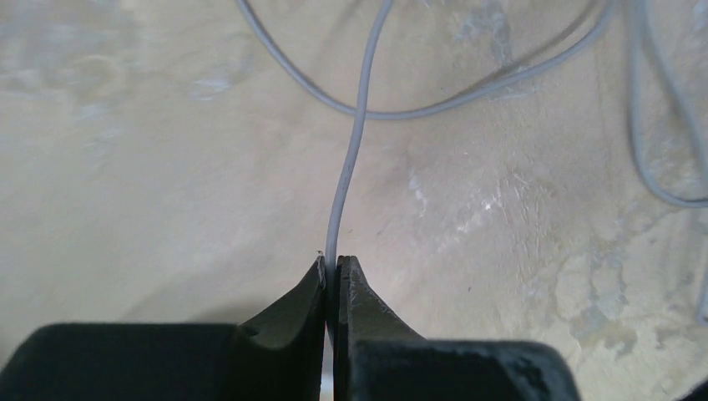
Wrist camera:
1. the depth at pixel (88,144) (cm)? Round it. Digits only.
21
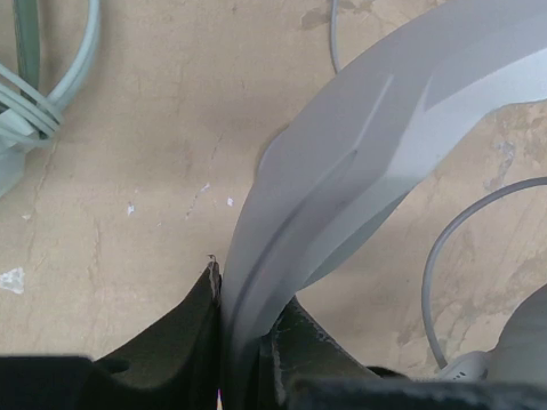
2. the depth at pixel (299,14) (cm)? Round it. Digits only.
36
